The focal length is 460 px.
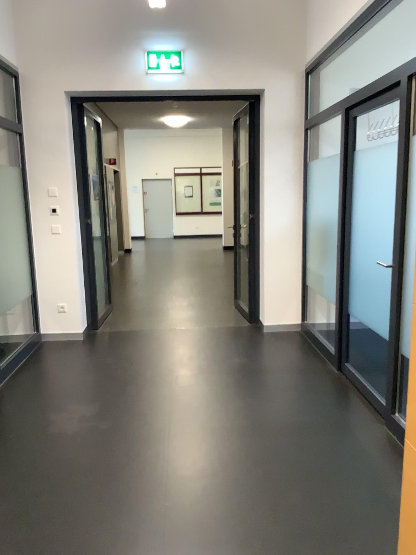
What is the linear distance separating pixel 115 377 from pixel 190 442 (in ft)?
3.95

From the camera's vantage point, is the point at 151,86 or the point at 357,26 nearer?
the point at 357,26

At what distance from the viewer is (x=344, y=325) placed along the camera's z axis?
368 cm

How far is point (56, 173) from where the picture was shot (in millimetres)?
4523

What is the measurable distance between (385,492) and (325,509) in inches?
13.9

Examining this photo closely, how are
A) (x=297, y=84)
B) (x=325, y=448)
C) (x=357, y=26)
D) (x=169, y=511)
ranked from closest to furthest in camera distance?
(x=169, y=511) < (x=325, y=448) < (x=357, y=26) < (x=297, y=84)

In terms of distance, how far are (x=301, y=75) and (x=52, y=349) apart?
3.60m

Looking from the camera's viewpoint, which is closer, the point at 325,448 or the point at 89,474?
the point at 89,474

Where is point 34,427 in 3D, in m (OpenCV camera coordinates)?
(-1.12, 0.97, 2.99)

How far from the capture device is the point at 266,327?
494cm

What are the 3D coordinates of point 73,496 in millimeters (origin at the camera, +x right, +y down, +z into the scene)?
(-667, 1088, 2293)

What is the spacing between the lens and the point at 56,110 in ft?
14.5

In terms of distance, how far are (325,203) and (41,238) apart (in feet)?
9.33

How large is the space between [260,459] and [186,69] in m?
3.57

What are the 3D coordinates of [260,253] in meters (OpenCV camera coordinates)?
(0.51, -0.22, 4.68)

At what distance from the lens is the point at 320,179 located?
4.62 m

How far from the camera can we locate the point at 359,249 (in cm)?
357

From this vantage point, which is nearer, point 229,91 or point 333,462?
point 333,462

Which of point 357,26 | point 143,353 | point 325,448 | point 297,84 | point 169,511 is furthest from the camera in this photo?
point 297,84

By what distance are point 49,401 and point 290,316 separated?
2599mm

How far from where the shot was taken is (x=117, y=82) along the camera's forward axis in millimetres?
4426

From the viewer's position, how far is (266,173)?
15.3 ft

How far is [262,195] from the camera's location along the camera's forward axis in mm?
4684
